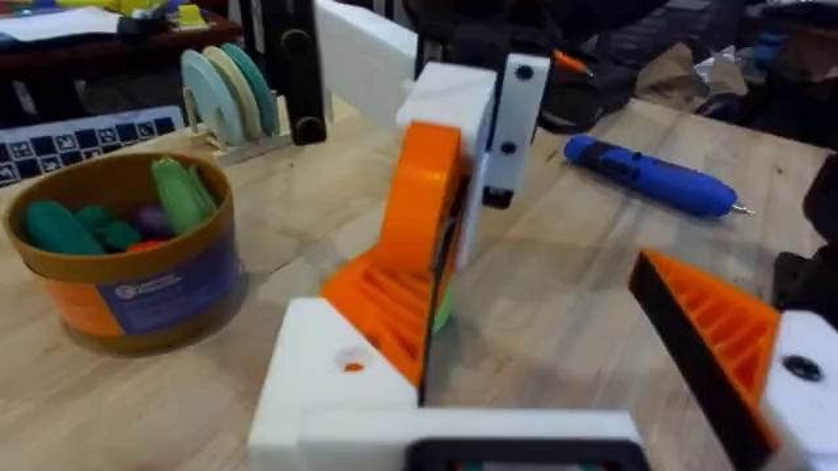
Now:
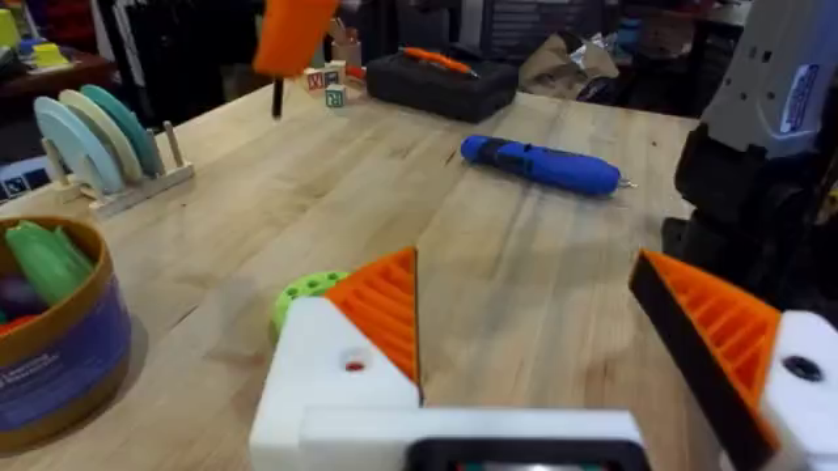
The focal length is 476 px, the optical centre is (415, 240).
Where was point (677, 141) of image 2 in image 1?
[807, 172]
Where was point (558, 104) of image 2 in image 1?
[675, 115]
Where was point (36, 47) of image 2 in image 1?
[180, 7]
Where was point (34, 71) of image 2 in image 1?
[176, 28]
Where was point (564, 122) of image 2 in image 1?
[679, 135]
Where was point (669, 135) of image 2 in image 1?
[798, 164]
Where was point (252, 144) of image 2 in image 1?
[359, 117]
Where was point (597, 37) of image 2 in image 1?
[729, 50]
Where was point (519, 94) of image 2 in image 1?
[633, 101]
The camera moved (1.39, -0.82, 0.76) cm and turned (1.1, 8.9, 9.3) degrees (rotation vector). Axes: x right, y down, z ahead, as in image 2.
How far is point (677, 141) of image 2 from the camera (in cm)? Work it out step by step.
Same point in image 1: (807, 172)
Lens distortion: small
Without the rotation = (807, 172) rotated by (-1.1, -8.9, -9.3) degrees = (682, 137)
Disparity in x = 682 − 677 = 5 px, too small to triangulate
Depth ≈ 75.2 cm
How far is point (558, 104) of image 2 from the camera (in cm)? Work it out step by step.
Same point in image 1: (675, 115)
Lens distortion: small
Without the rotation = (675, 115) rotated by (-1.1, -8.9, -9.3) degrees = (564, 101)
Disparity in x = 564 − 558 = 6 px, too small to triangulate
Depth ≈ 89.0 cm
